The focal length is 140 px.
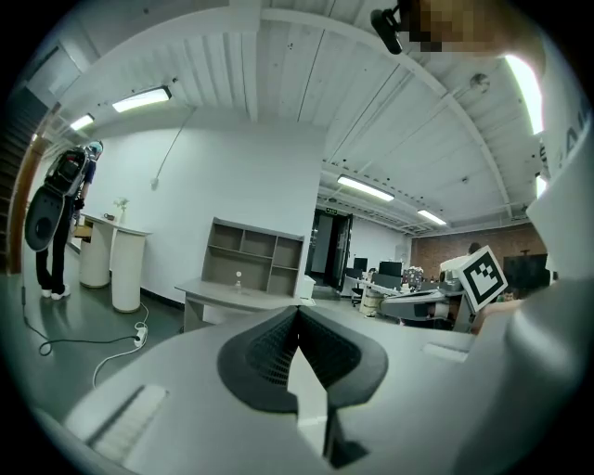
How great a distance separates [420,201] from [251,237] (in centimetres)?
390.7

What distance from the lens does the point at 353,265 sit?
411.2cm

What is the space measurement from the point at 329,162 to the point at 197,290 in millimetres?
2681

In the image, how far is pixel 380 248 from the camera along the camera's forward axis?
437.4 cm

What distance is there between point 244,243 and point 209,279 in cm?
49.4

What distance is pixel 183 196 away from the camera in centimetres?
122.3

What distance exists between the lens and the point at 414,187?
233.9cm

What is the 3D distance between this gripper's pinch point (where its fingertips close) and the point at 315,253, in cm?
425.8

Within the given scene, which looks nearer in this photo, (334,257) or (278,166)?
(278,166)

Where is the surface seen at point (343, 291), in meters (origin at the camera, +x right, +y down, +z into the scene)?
(1.505, 1.734, 4.090)

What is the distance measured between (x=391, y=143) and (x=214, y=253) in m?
2.651

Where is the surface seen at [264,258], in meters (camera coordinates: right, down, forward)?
(-0.308, 0.211, 1.324)

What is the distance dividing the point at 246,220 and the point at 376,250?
14.573 ft

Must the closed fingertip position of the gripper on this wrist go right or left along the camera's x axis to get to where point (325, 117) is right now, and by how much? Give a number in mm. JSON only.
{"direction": "right", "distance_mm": 372}

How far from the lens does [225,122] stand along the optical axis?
137.8 centimetres

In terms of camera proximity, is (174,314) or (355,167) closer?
(174,314)

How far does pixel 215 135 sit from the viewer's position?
4.405ft

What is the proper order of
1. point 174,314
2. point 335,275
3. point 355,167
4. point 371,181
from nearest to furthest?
point 174,314
point 355,167
point 371,181
point 335,275

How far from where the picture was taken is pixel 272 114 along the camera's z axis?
151.4 cm

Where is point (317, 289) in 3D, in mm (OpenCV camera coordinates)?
(678, 1646, 4120)

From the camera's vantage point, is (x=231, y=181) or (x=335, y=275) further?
(x=335, y=275)

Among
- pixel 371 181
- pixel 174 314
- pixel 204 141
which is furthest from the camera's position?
pixel 371 181

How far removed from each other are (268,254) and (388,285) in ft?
7.976

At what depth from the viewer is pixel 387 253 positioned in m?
4.411

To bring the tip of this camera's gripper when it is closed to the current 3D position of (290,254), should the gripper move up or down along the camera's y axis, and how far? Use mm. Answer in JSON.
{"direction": "down", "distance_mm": 127}

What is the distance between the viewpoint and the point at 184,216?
121.1 cm

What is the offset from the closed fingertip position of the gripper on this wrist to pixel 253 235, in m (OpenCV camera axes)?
(-0.419, -0.068, 1.223)
